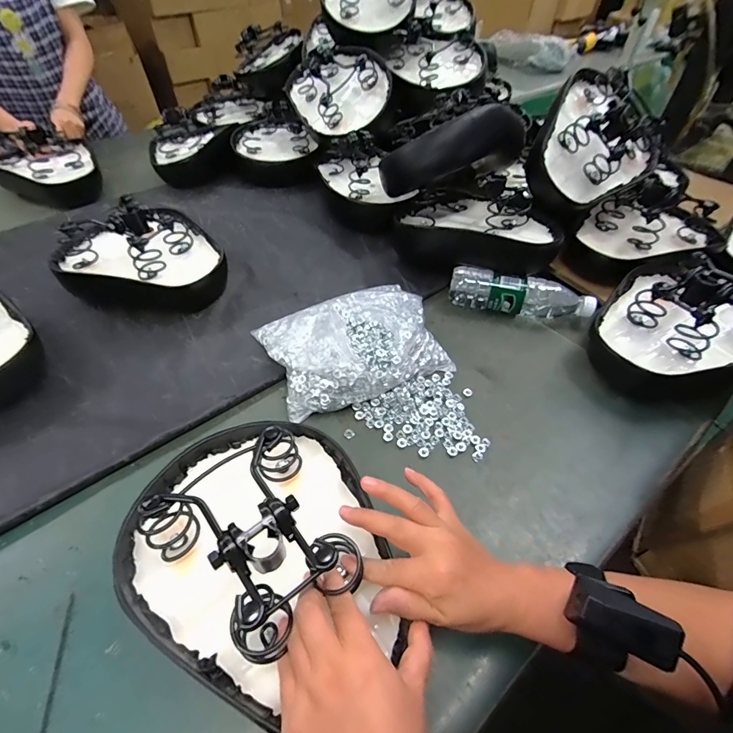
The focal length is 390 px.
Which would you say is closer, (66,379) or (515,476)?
(515,476)

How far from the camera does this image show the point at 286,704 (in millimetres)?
271

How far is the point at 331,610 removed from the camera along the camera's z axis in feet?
0.999

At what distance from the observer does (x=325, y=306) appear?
606mm

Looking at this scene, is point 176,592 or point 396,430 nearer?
point 176,592

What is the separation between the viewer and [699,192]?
1.036 m

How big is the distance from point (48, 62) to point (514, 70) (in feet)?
6.080

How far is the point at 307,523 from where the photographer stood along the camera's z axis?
38.8 cm

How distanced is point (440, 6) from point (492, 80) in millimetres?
305

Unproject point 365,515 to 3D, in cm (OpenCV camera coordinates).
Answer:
(-0.1, 13.3, 35.0)

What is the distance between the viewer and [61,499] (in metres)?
0.436

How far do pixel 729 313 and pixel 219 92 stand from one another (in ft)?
4.387

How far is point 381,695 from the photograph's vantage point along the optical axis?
0.838 feet

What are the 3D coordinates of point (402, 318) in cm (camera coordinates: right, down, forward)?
(5.3, -6.9, 56.7)

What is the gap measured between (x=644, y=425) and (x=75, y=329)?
83.3cm

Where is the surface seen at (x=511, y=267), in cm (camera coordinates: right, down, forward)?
(23.5, -16.0, 63.5)

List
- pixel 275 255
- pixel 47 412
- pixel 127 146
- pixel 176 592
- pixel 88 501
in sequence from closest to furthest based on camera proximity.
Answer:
1. pixel 176 592
2. pixel 88 501
3. pixel 47 412
4. pixel 275 255
5. pixel 127 146

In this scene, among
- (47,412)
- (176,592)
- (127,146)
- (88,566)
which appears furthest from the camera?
(127,146)

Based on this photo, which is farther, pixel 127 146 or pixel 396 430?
pixel 127 146

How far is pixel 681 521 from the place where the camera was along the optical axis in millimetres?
500

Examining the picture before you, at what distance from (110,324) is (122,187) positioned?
653mm

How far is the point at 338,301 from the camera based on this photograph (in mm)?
615

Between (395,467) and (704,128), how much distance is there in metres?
1.381
